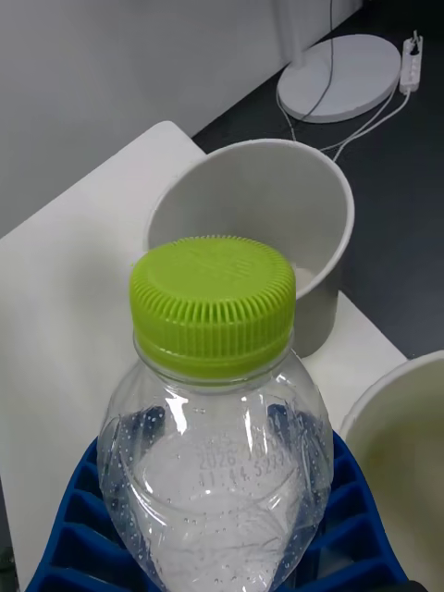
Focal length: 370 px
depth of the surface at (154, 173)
0.79 m
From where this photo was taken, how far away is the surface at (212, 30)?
1.64 m
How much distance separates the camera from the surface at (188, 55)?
1.66 m
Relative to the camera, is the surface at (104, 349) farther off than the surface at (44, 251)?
No
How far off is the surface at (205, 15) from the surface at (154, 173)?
1.25 m
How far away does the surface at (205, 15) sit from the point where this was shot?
1.58 m
